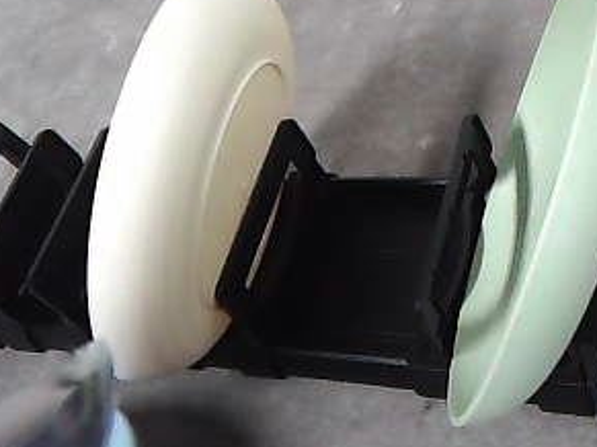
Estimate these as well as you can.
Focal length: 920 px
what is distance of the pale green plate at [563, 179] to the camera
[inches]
10.3 in.
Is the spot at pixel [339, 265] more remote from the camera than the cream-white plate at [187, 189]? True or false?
True.
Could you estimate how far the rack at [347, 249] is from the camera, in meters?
0.497 m.
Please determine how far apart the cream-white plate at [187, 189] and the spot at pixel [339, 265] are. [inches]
5.9 in.
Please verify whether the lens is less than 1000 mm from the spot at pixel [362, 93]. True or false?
True.
